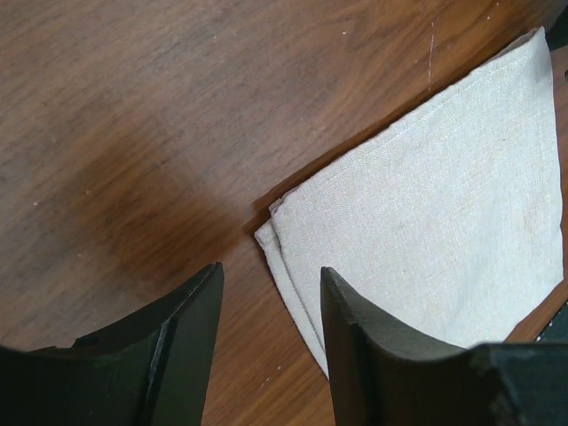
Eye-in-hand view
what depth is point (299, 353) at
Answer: 22 centimeters
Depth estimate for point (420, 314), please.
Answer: 27 centimeters
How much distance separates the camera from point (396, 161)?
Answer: 22 centimeters
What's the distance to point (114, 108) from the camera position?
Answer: 14 centimeters
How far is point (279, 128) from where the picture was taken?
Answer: 18 centimeters
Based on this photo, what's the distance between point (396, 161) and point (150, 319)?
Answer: 18 centimeters
